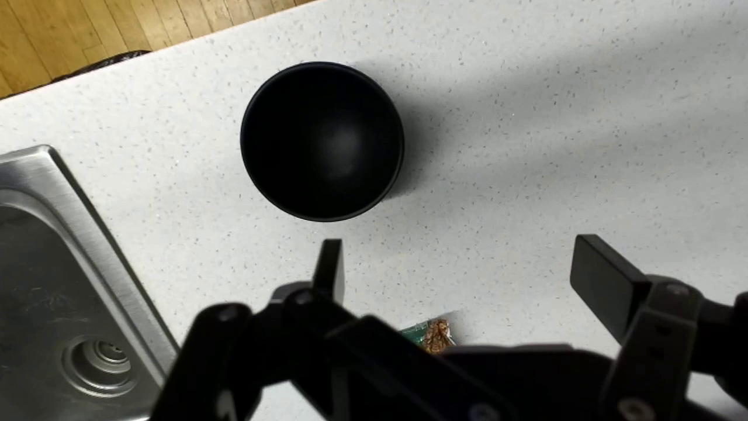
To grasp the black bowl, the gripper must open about 11.9 centimeters.
